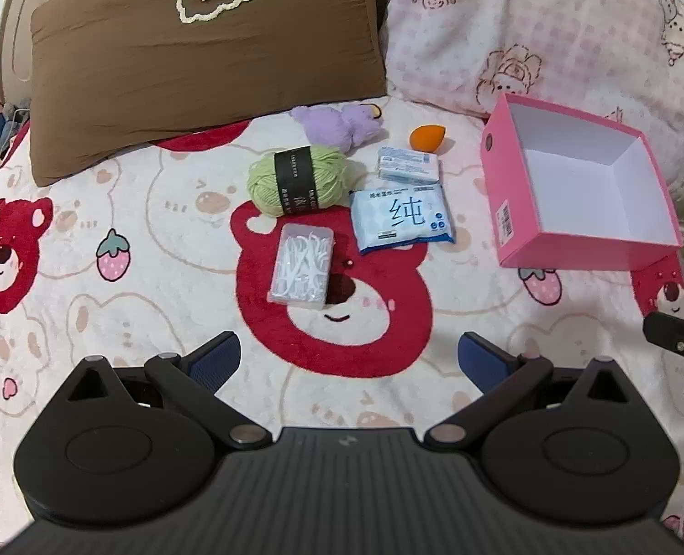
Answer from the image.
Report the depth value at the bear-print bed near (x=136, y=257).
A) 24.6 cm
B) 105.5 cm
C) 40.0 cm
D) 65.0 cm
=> C
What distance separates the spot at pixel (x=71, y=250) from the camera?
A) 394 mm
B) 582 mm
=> A
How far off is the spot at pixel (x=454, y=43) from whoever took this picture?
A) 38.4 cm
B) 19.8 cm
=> A
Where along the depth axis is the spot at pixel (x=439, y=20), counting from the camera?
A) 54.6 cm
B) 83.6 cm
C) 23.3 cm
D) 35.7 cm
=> D
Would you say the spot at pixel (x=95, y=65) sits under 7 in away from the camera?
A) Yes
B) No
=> B
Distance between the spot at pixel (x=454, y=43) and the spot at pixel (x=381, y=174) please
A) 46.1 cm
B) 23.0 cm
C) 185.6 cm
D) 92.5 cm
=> B
